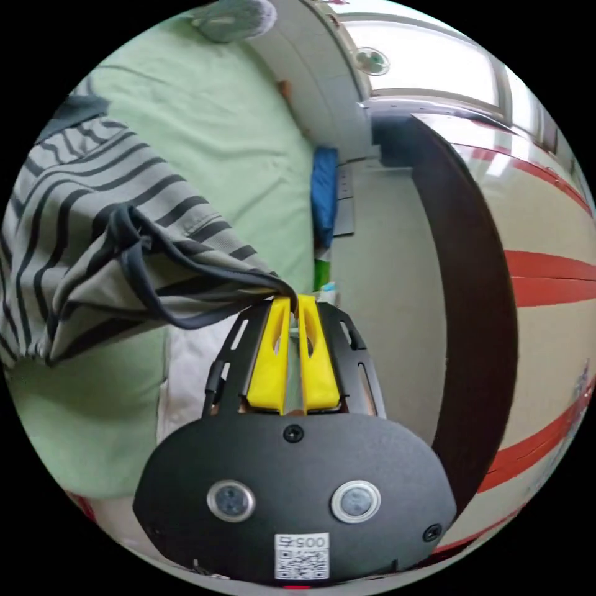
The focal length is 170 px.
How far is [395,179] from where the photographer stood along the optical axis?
2.973 ft

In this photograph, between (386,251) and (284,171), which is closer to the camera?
(284,171)

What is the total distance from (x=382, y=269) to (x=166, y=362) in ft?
3.04

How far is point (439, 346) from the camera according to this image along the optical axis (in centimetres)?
63.8

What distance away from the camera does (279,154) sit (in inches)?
21.91

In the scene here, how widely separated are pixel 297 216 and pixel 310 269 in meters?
0.25

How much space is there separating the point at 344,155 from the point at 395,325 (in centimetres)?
127.3

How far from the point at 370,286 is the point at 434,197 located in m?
0.65

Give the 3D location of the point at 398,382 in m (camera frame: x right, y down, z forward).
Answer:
(0.453, 0.372, 0.683)

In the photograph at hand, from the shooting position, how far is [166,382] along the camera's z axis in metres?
0.21

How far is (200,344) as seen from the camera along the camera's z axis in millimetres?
271

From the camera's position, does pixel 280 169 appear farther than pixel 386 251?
No

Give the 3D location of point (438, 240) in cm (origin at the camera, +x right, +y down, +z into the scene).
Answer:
(71.7, -32.2, 70.1)

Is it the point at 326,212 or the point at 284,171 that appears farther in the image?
the point at 326,212

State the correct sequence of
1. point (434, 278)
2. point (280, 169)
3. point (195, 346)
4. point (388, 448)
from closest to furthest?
1. point (388, 448)
2. point (195, 346)
3. point (280, 169)
4. point (434, 278)

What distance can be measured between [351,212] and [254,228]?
77.6 cm

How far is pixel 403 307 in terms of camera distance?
75.3 centimetres

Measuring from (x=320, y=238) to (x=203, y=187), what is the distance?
0.69 metres

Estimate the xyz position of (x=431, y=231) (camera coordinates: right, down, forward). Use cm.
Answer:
(72.2, -39.2, 75.0)

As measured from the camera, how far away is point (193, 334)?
0.867 feet

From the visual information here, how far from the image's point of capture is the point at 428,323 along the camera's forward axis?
0.69m

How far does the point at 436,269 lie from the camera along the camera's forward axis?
71.1 centimetres

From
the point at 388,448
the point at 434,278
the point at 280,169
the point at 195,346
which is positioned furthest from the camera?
the point at 434,278
